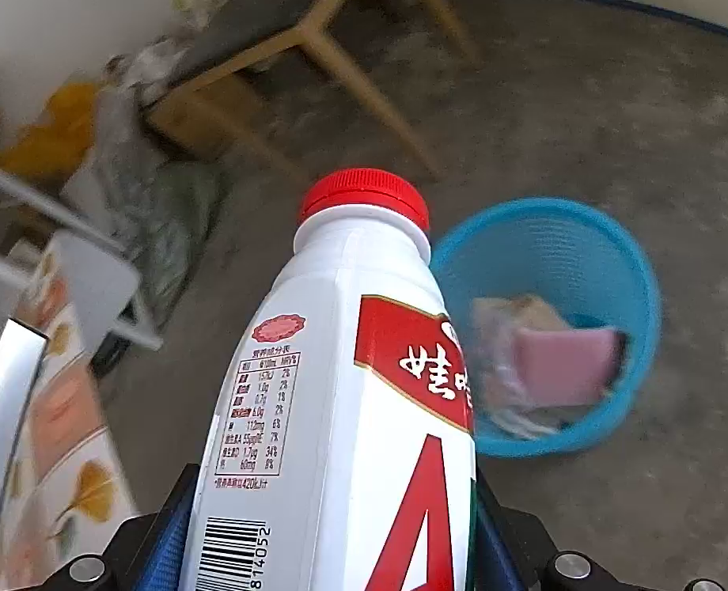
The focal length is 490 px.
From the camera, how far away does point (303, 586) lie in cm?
6.7

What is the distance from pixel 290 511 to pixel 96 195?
67.57 inches

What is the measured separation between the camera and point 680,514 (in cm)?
41.1

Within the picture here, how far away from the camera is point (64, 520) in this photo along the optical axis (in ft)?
0.797

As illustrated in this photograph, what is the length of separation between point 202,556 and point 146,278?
1.272 meters

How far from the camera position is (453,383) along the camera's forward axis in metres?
0.100

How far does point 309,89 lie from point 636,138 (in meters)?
0.942

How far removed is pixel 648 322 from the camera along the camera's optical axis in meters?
0.340

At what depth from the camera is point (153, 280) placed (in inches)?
47.62

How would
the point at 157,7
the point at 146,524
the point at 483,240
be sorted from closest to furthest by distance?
the point at 146,524, the point at 483,240, the point at 157,7

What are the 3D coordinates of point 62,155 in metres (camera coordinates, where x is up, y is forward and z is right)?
(0.543, 1.476, -1.072)

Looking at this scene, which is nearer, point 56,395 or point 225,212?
point 56,395

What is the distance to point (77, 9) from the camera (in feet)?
5.006

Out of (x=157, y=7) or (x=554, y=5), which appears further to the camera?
(x=157, y=7)

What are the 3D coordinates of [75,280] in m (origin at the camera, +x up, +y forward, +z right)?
(0.033, 0.631, -0.424)

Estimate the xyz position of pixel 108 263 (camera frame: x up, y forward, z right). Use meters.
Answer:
(0.057, 0.665, -0.384)

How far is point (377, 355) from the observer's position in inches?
3.66

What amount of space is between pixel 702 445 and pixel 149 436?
1103 mm

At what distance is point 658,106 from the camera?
64.0 centimetres

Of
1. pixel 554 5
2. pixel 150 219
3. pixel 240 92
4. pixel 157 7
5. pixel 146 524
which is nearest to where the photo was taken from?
pixel 146 524

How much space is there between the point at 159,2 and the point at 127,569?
7.377 feet

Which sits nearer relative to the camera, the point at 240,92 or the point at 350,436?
the point at 350,436
